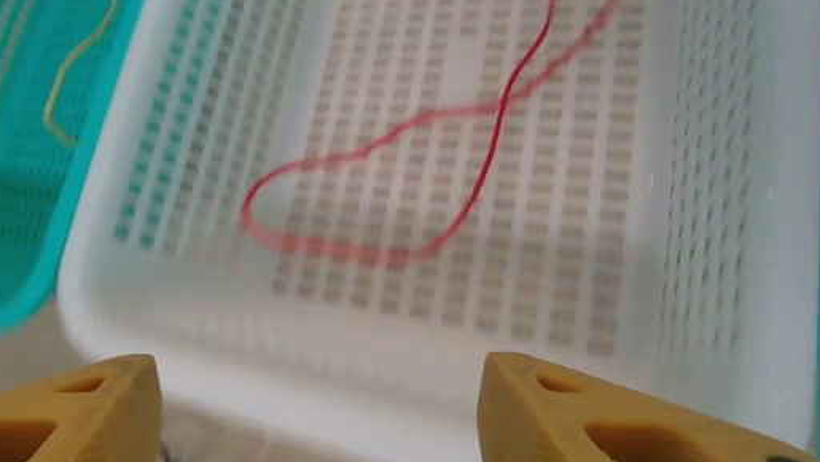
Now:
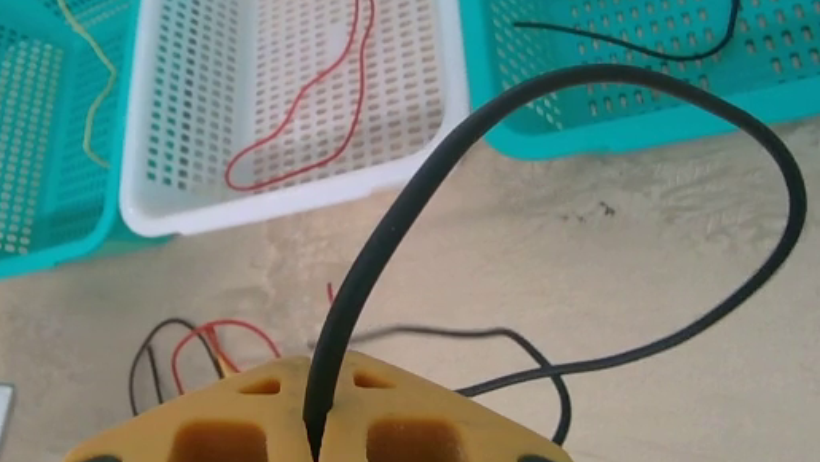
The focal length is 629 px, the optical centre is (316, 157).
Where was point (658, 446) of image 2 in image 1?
out of view
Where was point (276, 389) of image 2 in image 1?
on the gripper
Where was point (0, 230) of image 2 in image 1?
out of view
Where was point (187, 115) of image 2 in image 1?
[203, 128]
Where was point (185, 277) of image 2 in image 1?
hidden
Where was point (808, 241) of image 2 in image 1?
out of view
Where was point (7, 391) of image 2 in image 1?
out of view
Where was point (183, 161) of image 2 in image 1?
[181, 206]
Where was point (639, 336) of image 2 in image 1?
out of view
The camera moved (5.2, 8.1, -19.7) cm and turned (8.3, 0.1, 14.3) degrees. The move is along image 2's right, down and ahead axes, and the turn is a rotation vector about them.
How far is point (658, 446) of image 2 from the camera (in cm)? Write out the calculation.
Same point in image 1: out of view, so can't triangulate
Depth by eye ≈ 32.8 cm
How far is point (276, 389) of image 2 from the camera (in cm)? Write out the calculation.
Same point in image 1: it moves with the camera, so can't triangulate
Depth by eye ≈ 8.1 cm
